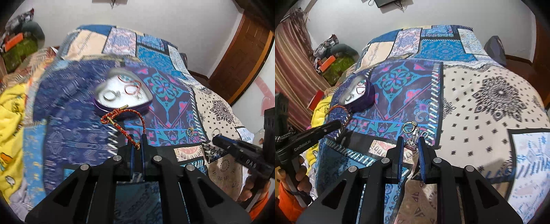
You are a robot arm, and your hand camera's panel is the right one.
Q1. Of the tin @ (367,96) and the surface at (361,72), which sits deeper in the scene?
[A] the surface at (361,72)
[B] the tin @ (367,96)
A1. [A]

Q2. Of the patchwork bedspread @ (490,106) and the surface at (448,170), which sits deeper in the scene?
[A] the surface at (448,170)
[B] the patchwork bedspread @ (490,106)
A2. [B]

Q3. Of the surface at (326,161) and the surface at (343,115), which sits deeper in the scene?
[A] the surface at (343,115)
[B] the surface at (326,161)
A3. [A]

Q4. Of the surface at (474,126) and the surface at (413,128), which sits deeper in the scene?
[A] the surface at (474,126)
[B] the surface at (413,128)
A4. [B]

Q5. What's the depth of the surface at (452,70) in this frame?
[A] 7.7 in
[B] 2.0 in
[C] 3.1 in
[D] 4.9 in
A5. [A]

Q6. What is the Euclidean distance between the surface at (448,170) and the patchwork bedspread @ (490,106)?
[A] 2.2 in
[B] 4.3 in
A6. [B]

